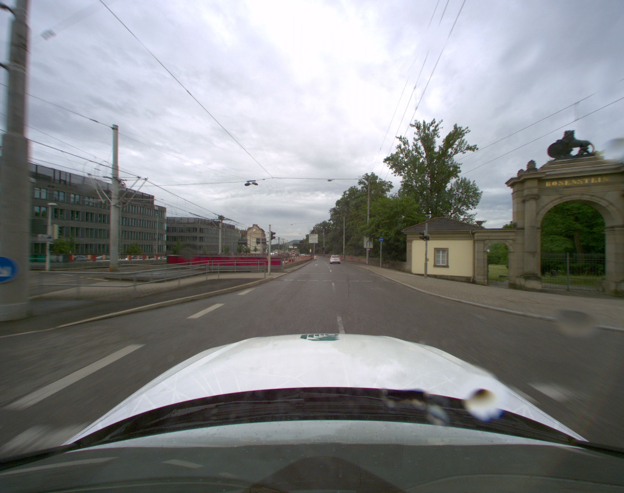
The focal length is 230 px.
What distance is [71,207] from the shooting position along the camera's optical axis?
51.2 m

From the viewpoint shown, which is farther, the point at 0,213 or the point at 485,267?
the point at 0,213

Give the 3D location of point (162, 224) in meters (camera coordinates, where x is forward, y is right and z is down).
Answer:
(76.38, -50.47, -6.78)

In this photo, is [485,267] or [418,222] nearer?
[485,267]

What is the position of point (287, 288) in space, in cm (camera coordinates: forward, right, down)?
(989, -124, 180)

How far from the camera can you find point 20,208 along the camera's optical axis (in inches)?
1732

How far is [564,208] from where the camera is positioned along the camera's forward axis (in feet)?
99.1

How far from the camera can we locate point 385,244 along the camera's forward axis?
27.5 m

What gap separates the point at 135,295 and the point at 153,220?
78.9 m

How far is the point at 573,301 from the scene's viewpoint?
6756mm

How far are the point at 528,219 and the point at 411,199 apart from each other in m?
17.5

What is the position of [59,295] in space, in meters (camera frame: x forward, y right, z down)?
(8.12, -8.94, 1.74)

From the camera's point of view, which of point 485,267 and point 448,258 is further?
point 448,258

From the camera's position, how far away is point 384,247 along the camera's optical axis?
26.9 meters

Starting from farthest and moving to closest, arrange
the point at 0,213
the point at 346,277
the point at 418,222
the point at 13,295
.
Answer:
the point at 0,213 → the point at 418,222 → the point at 346,277 → the point at 13,295

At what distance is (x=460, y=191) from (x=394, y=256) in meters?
17.3

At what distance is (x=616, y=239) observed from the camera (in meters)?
15.4

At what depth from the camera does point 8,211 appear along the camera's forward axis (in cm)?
4272

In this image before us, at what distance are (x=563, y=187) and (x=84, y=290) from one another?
2852 centimetres

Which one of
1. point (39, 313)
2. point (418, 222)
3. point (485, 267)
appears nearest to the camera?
point (39, 313)

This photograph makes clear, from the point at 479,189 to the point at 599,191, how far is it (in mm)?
19281

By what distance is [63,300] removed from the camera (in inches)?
293

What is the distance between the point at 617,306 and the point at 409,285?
555 cm
